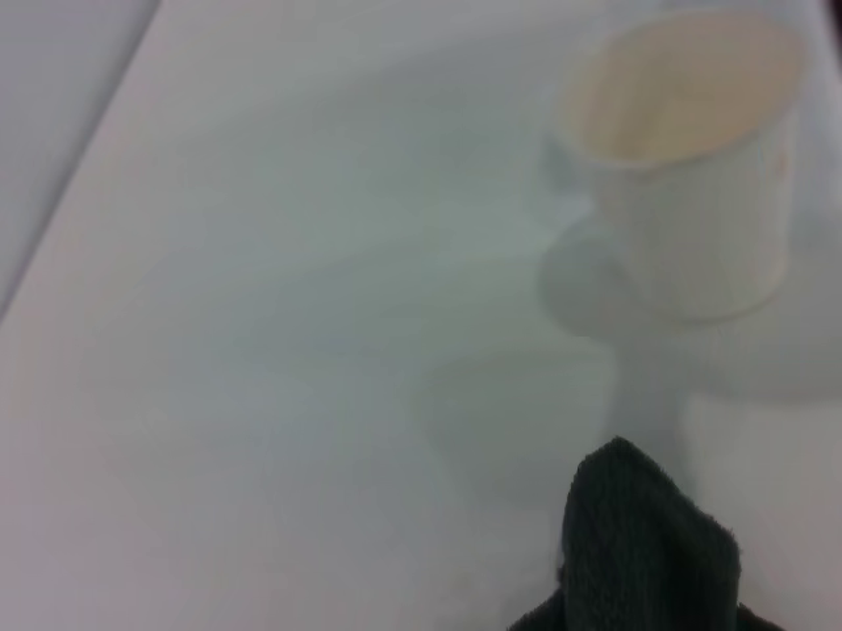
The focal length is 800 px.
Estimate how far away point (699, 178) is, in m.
0.219
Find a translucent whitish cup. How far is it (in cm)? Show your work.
Location: (687, 158)
Edges: (579, 153), (791, 172)
Span in pixels = sqrt((791 - 579)^2 + (172 - 153)^2) = 213 px
Real span ≈ 6.1 cm
Depth = focal length * real span / span in pixels = 800 * 6.1 / 213 = 22.9 cm
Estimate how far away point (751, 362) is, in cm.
26.0
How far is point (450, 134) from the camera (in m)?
0.399
